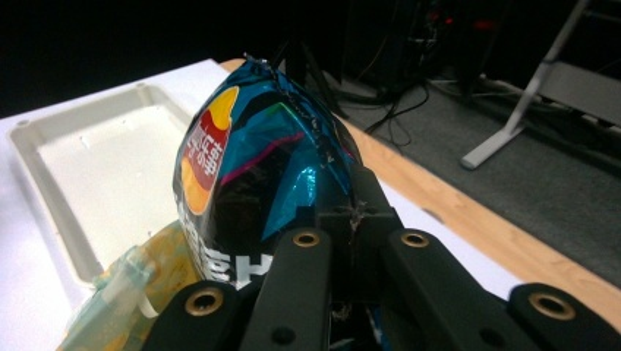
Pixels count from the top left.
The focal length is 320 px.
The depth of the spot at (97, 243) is 34.5 cm.
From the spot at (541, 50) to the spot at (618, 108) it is 52.8 cm.
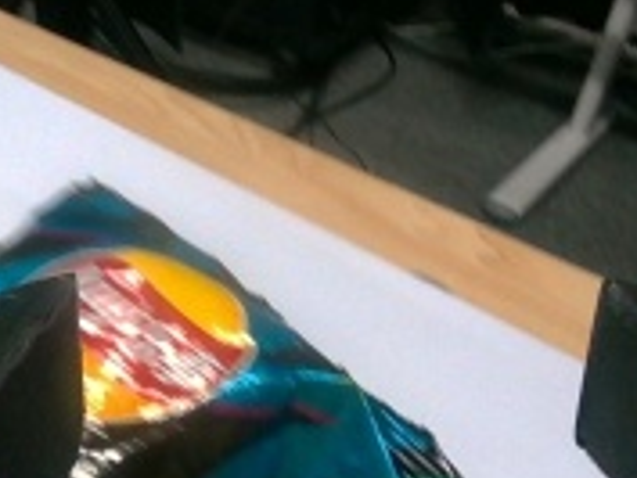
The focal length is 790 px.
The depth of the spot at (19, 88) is 48.4 cm.
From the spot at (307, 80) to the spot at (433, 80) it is 29.2 cm.
